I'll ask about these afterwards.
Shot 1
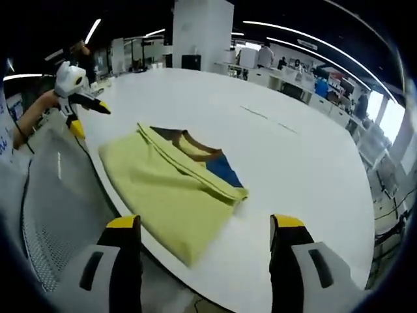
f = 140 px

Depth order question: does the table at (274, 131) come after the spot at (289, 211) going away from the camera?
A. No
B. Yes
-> B
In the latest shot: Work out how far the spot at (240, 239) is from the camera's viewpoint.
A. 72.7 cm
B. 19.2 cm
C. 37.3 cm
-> B
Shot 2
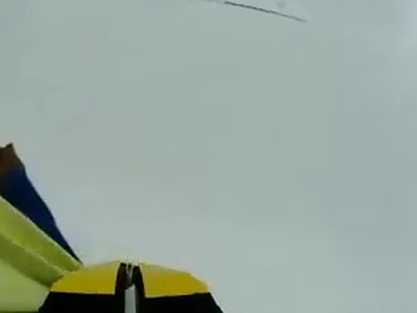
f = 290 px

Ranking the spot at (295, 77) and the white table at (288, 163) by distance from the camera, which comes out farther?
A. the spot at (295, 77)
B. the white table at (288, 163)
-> A
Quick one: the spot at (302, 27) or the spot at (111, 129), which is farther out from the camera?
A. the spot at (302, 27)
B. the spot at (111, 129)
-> A
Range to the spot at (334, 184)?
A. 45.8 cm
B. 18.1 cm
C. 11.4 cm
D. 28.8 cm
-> B
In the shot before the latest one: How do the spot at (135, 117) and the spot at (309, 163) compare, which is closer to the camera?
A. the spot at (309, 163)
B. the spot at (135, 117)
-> A
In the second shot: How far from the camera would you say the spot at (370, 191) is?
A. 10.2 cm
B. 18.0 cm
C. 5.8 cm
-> B
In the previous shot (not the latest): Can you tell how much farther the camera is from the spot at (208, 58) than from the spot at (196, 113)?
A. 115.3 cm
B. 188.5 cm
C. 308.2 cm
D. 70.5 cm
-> B
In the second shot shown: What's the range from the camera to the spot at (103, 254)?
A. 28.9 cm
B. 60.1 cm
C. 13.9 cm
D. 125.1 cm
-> C
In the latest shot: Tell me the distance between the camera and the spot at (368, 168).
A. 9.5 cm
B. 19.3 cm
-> B
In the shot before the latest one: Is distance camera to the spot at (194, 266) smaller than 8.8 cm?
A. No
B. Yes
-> A
